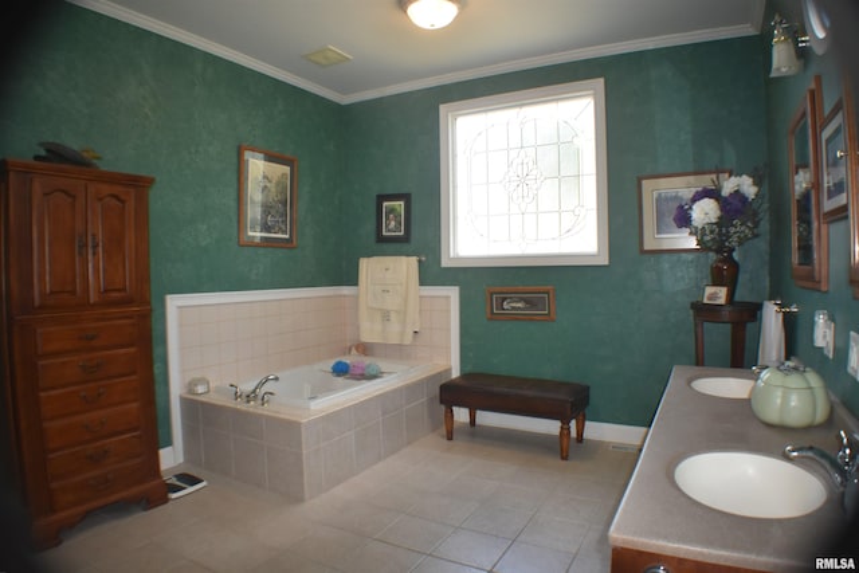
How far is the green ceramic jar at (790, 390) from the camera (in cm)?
135.4
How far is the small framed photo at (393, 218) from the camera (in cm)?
403.1
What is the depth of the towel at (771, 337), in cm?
221.3
